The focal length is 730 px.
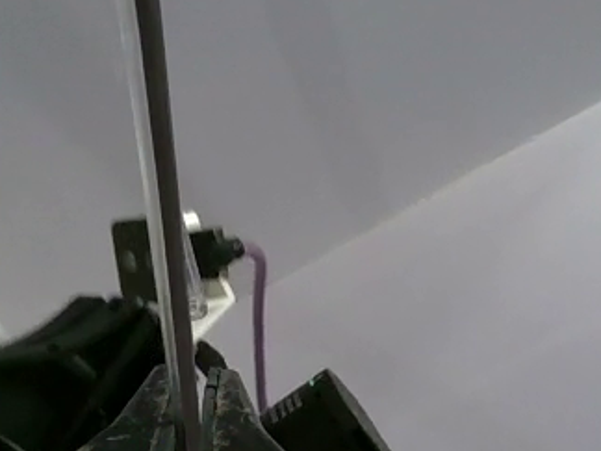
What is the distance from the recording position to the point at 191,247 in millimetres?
322

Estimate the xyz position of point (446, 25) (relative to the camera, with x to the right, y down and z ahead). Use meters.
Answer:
(0.139, -0.192, 0.746)

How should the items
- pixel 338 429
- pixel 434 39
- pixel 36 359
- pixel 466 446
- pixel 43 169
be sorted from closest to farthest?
pixel 36 359 → pixel 338 429 → pixel 43 169 → pixel 434 39 → pixel 466 446

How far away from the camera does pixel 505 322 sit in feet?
2.952

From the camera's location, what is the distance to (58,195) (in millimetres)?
665

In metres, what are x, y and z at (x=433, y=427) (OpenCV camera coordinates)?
(0.156, 0.240, 0.861)

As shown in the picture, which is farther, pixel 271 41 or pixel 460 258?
pixel 460 258

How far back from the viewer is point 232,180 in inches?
30.47

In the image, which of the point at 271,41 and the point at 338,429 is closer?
the point at 338,429

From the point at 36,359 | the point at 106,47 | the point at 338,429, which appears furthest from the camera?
the point at 106,47

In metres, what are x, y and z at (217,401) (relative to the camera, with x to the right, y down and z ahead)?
(-0.013, 0.028, 0.115)

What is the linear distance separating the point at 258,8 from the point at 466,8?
0.761 ft

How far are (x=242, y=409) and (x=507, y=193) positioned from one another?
0.906 m

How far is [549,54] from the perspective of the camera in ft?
2.856

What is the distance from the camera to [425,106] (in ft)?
2.740

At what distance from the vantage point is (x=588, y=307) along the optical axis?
88.3cm

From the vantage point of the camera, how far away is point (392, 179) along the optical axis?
36.29 inches

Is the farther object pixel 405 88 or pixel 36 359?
pixel 405 88

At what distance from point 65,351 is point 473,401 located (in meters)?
0.692

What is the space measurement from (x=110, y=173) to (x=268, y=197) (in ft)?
0.685

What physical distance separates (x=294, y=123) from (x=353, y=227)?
256 millimetres

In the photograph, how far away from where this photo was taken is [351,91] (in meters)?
0.756

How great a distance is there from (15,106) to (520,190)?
64.9cm
